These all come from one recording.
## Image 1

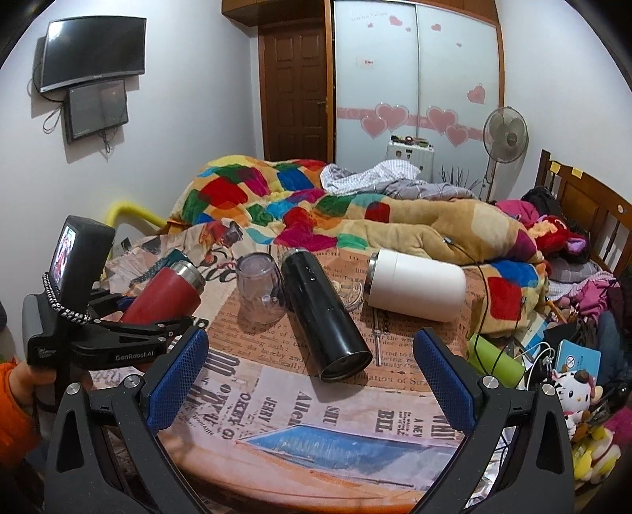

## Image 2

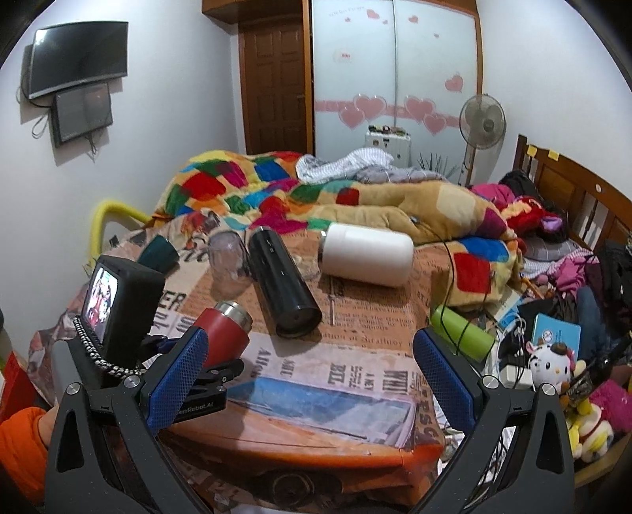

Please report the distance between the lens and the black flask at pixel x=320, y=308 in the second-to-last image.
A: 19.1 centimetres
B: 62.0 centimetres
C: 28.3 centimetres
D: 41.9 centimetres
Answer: C
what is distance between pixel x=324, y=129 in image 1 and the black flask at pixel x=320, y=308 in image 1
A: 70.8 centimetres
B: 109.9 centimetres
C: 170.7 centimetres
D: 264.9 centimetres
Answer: D
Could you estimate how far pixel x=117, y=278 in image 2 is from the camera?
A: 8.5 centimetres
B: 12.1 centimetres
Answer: B
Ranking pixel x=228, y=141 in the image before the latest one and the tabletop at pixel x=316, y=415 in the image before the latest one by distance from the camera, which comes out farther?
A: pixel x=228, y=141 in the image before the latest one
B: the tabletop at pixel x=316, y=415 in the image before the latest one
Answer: A
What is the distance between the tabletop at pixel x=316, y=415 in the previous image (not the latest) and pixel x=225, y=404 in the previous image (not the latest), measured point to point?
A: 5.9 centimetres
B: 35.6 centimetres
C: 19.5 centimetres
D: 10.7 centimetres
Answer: D
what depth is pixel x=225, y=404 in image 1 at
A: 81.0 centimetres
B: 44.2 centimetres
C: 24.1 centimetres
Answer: C
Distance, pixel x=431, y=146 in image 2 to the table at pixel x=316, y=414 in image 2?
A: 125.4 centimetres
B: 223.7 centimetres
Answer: B
